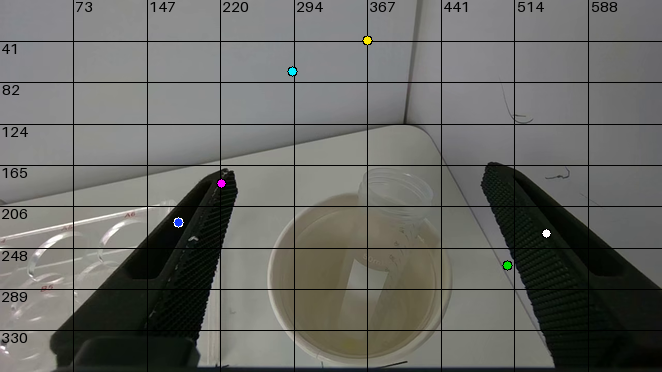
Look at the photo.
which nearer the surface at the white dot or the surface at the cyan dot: The surface at the white dot
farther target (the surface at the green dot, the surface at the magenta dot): The surface at the green dot
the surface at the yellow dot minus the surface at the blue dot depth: 17 cm
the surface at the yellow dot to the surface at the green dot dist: 20 cm
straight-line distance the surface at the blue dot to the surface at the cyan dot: 21 cm
